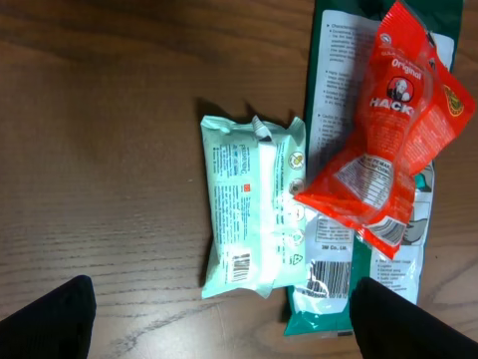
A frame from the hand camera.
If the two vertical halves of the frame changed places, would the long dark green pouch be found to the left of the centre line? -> yes
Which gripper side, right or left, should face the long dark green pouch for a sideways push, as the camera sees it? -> right
